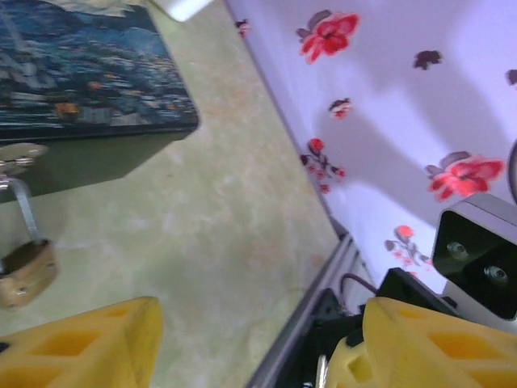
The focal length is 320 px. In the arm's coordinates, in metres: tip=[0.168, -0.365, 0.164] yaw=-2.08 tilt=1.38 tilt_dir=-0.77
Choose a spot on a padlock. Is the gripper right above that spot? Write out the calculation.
Padlock: at (29, 268)
Going straight down, the gripper lands at: (33, 367)
Error right in the picture ≈ -0.031 m
Error up in the picture ≈ 0.035 m
Picture right, in the arm's axes = (cos(yaw), sin(yaw)) = (cos(-2.08), sin(-2.08)) = (-0.487, -0.873)
Picture up, in the arm's axes = (-sin(yaw), cos(yaw)) = (0.873, -0.487)
Move = error right × picture right + error up × picture up = -0.031 × (-0.487, -0.873) + 0.035 × (0.873, -0.487) = (0.046, 0.010) m
Target = tip + move = (0.168, -0.365) + (0.046, 0.010) = (0.214, -0.355) m
Length of the move = √(0.046² + 0.010²) = 0.047 m
Lined up (within 0.02 m)? 0.047 ≥ 0.02, so no
